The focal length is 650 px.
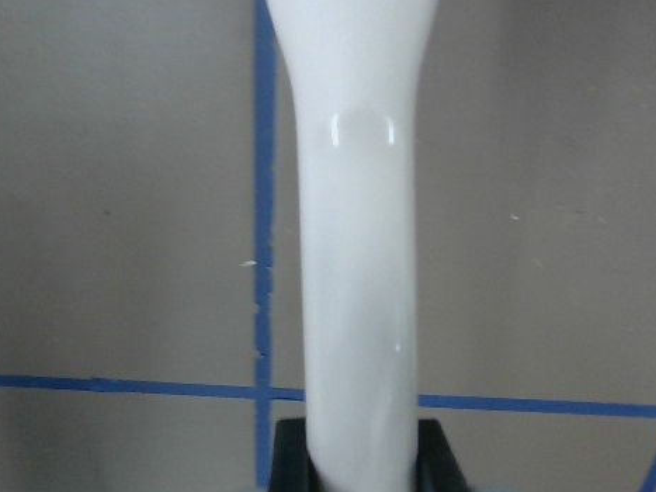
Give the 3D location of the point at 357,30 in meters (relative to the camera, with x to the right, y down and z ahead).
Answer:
(0.005, -0.038, 0.113)

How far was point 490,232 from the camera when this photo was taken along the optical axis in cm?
32.3

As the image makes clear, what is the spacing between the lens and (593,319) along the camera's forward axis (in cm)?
35.0

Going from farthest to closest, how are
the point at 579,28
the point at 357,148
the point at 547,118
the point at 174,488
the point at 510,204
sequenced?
the point at 174,488 > the point at 510,204 > the point at 547,118 > the point at 579,28 > the point at 357,148

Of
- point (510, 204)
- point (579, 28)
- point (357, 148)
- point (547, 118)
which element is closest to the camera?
point (357, 148)

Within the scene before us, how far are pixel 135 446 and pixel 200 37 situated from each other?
264mm

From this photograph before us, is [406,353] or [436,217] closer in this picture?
[406,353]

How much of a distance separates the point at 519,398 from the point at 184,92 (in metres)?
0.25

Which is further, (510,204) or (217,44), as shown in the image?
(510,204)

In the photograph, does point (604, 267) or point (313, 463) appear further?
point (604, 267)

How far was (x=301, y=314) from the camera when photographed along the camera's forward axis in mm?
352

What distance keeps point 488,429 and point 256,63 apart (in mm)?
255

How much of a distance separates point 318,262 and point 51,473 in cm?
38.2

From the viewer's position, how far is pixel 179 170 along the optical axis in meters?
0.31

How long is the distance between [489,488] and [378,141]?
0.33 metres

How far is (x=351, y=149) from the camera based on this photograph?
11.8cm

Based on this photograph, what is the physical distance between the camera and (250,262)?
335mm

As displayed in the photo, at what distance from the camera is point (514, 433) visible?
1.304ft

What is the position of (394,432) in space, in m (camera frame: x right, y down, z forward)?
(0.013, 0.036, 0.129)

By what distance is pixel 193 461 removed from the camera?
1.369 ft

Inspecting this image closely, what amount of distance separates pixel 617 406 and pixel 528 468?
0.07 m

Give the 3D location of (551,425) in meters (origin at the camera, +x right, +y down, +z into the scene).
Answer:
(0.132, 0.106, 0.393)

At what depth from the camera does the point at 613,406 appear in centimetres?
38.4
